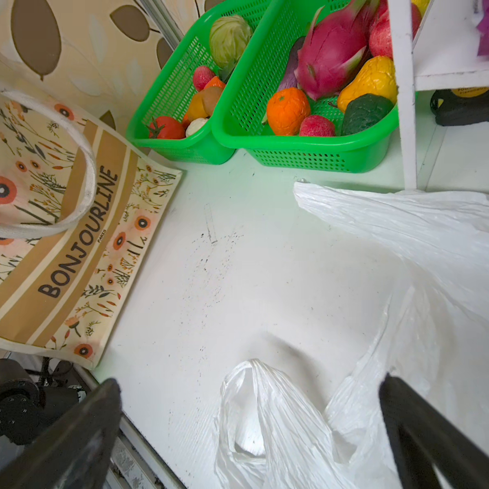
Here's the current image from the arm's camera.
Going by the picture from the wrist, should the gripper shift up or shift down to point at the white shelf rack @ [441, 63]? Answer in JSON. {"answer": "up"}
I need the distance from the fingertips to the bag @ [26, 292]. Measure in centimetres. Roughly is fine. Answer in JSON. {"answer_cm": 43}
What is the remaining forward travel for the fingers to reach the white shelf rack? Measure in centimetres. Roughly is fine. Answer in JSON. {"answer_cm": 15}
